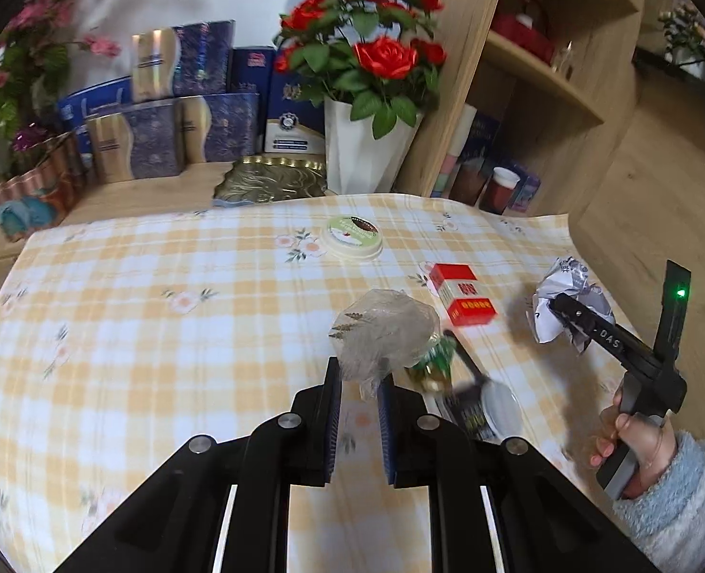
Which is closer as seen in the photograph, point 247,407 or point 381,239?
point 247,407

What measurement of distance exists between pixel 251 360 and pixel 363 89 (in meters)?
0.36

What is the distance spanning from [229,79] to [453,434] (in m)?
0.68

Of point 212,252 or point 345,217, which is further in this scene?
point 345,217

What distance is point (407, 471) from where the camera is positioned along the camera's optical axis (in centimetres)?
6.0

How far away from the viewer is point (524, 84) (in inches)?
24.22

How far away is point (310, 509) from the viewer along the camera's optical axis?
0.571ft

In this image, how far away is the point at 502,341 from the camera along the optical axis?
33.3 cm

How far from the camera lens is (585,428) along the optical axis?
0.25 m

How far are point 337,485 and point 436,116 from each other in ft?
1.74

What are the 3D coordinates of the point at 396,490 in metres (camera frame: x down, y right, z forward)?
(0.166, 0.036, 0.195)

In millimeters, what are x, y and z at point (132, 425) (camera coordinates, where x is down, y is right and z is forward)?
(119, -190, 179)

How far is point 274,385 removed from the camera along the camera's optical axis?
0.24 m

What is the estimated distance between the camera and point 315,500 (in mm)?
180

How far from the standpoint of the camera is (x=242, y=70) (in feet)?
1.53

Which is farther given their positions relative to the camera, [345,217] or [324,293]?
[345,217]

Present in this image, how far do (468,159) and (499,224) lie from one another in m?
0.31
